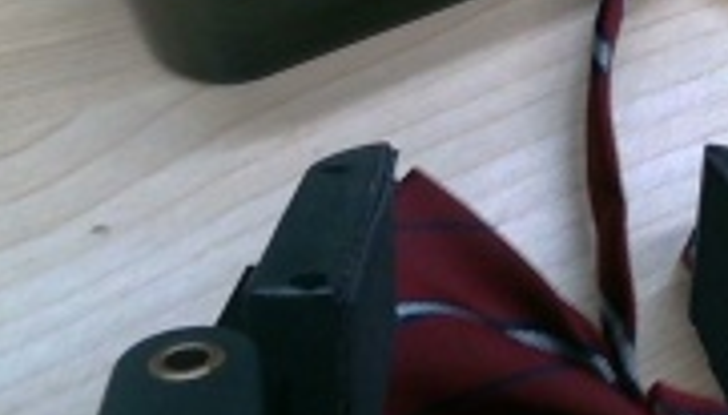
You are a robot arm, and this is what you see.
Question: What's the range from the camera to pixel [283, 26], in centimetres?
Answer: 16.5 cm

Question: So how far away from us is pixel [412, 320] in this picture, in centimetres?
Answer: 14.1 cm

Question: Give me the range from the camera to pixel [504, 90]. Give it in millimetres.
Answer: 174 mm

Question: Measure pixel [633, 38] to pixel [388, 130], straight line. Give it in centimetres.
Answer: 5.7 cm

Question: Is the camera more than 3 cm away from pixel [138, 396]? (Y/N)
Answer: Y

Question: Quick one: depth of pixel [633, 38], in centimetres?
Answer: 18.0 cm

